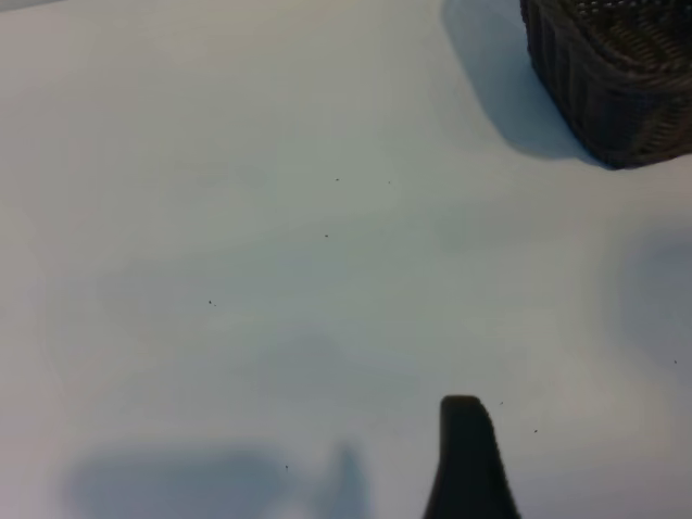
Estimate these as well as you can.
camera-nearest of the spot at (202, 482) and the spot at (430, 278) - The spot at (202, 482)
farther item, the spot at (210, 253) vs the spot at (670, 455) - The spot at (210, 253)
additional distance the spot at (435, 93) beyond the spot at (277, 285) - 6.6 cm
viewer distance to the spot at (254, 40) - 46.1 cm
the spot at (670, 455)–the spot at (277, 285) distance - 24.2 cm
